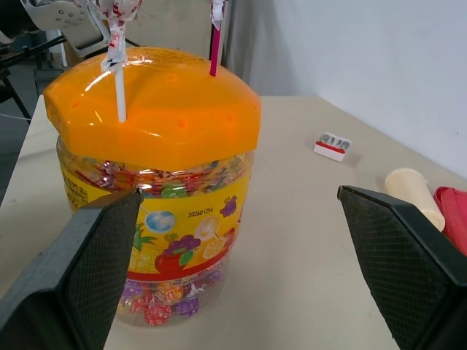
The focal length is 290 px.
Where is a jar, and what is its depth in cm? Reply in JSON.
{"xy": [161, 219], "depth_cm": 17.2}
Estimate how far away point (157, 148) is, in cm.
14.7
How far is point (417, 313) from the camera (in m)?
0.063
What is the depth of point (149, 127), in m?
0.144
